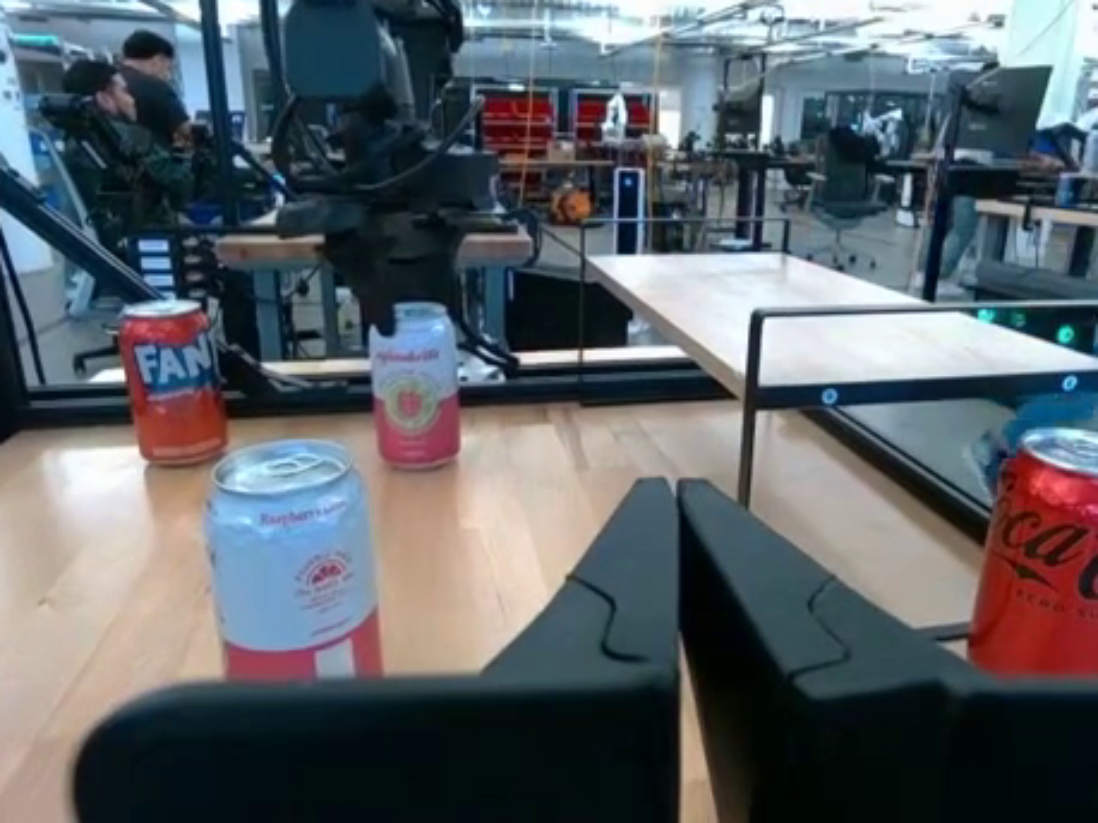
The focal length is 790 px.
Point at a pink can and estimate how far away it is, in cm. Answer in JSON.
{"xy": [415, 406], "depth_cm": 58.6}
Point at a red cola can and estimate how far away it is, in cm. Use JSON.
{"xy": [1082, 509], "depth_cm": 31.3}
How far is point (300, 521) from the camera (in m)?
0.291
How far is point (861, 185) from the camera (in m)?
4.546
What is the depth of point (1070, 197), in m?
3.066
